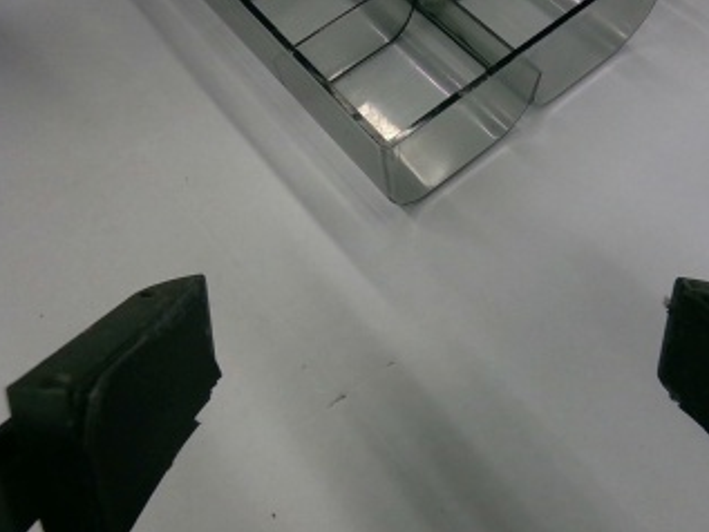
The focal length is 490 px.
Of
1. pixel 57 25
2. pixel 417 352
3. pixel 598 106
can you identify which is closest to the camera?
pixel 417 352

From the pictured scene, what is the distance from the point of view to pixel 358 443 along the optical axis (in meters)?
0.143

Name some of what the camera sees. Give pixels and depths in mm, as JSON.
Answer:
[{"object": "counter", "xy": [90, 166], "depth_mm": 191}]

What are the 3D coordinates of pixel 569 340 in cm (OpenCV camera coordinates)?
(6.6, 2.3, 14.5)

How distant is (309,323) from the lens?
0.158 m

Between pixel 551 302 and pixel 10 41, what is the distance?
0.245 metres

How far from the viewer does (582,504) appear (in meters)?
0.129

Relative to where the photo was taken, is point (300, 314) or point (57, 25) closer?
point (300, 314)

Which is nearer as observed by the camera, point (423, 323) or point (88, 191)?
point (423, 323)

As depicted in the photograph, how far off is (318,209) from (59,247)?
9.3 cm

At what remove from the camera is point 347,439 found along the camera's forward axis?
144 millimetres

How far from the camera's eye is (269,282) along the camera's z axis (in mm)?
165

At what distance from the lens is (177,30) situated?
0.209 m

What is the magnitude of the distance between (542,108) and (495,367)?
0.319 ft

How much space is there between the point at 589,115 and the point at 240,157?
12.9cm

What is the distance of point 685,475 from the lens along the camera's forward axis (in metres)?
0.128

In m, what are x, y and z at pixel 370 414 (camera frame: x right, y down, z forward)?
(0.005, 0.045, 0.146)

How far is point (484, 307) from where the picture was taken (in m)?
0.152
